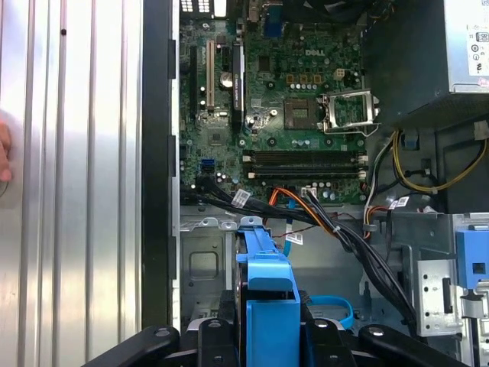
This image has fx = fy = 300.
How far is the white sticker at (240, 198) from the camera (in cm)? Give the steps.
Actual size ≈ 2.1 cm
Opposite edges: (235, 207), (245, 191)
Size in pixels = √((245 - 235)² + (207 - 191)²) = 19 px
Depth = focal length · actual size / size in pixels = 300 · 2.1 / 19 = 33.2 cm
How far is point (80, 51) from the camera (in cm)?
40.2
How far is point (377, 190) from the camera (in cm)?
39.6
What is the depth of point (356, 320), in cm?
38.5
